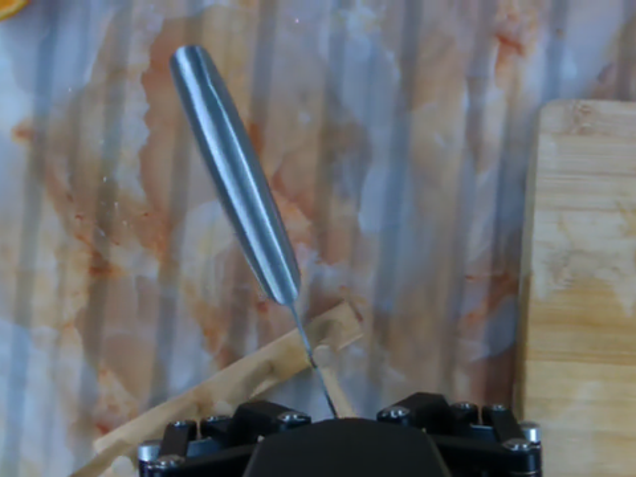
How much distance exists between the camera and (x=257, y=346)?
1.118ft

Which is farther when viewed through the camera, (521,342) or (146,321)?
(146,321)

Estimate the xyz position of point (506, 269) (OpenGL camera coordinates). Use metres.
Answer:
(0.107, -0.018, -0.333)

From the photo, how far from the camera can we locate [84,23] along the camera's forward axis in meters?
0.343

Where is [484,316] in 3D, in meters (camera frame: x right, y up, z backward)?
(0.094, -0.044, -0.334)

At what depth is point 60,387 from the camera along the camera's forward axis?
0.347 meters

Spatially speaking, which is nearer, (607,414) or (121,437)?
(607,414)

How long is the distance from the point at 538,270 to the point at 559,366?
0.052 meters

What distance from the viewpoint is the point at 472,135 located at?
332mm

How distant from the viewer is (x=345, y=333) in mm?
327

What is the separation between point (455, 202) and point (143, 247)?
17.7 cm

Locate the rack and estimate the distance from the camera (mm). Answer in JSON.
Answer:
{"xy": [225, 384], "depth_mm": 337}

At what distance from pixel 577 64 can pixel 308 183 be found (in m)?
0.164

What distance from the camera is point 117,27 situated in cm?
34.2

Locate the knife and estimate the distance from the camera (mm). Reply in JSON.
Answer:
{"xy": [239, 199], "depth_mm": 238}

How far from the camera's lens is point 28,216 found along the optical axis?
13.63 inches

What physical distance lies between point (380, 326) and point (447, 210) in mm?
76

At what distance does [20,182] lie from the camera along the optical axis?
1.136ft

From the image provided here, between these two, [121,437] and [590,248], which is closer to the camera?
[590,248]
